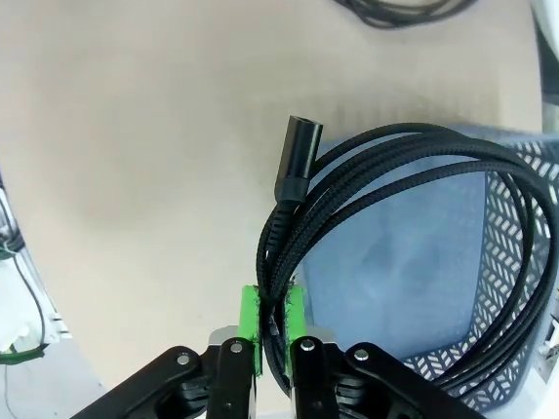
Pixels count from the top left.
<question>Give me the depth of the spot at column 443, row 19. I need it in meters.</question>
<answer>0.270</answer>
<question>Now find how far the spot at column 460, row 58 is from the spot at column 336, row 69. I need it in meters.</question>
<answer>0.126</answer>
<question>Camera distance of the spot at column 336, row 69 (meters)?</question>
<answer>0.285</answer>
